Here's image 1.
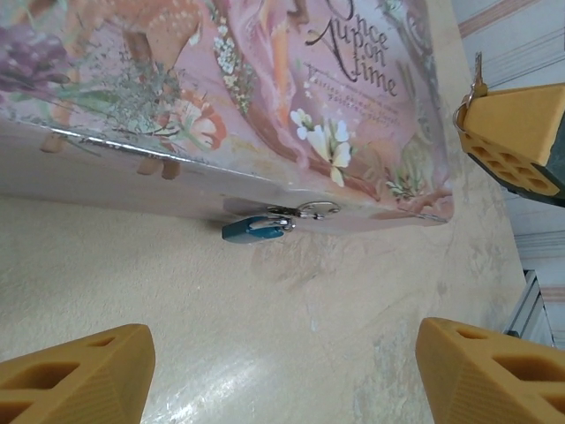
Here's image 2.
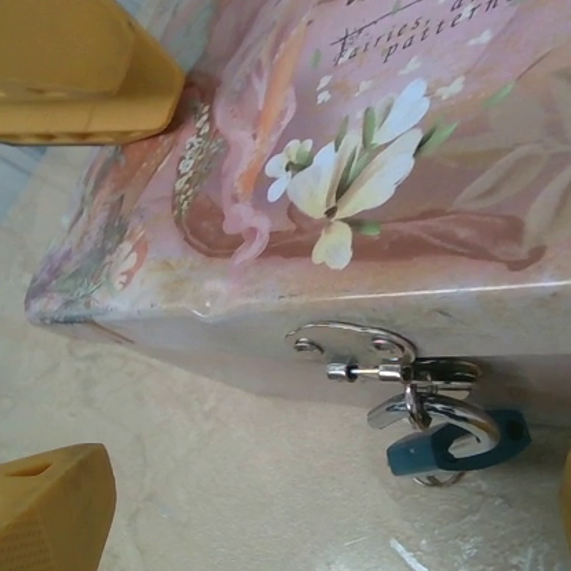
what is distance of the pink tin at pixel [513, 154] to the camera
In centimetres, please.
6.5 cm

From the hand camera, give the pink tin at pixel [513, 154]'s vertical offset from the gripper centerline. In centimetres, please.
5.6 cm up

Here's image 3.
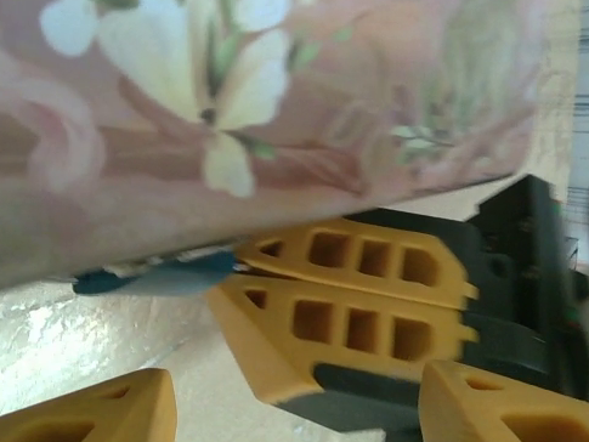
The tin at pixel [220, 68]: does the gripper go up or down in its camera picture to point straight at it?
up

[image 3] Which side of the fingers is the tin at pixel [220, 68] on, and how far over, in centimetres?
0.9 cm to the left

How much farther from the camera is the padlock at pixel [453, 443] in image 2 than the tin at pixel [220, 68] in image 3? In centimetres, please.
5.4 cm

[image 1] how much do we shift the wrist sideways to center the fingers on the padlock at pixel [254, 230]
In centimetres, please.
1.3 cm to the left

